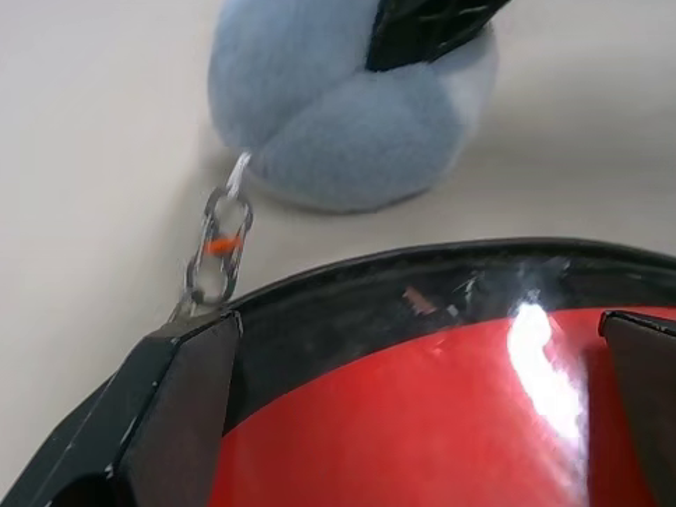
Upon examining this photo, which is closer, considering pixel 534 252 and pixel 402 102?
pixel 534 252

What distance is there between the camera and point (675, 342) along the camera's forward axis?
0.252 feet

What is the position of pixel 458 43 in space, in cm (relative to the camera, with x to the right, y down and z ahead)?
(3.1, -5.3, 14.1)

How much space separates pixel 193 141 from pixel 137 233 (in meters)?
0.038

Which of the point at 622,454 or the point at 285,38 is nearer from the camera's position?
the point at 622,454

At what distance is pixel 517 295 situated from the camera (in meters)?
0.108

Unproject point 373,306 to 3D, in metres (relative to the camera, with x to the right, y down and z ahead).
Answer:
(0.007, 0.011, 0.111)

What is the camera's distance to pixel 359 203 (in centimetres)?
14.1

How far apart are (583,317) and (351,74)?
0.252 feet

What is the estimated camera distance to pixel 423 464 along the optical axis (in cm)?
9.3

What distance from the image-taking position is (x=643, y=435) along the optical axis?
0.085 m

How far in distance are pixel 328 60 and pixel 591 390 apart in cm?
9.2

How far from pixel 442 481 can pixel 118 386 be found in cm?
5.5

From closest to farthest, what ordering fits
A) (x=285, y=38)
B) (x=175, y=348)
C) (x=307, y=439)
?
(x=175, y=348)
(x=307, y=439)
(x=285, y=38)

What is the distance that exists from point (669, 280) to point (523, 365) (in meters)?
0.037

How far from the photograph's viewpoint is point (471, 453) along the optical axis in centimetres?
9.3

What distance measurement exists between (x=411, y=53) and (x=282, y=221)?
5.3cm

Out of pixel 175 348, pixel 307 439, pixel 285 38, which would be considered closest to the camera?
pixel 175 348

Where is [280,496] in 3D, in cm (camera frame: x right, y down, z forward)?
(-1.0, 4.2, 9.3)

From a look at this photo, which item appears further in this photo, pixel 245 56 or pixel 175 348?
pixel 245 56

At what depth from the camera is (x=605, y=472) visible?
8.9cm

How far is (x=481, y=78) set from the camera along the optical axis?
5.86 inches

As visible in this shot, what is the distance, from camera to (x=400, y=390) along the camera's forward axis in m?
0.101
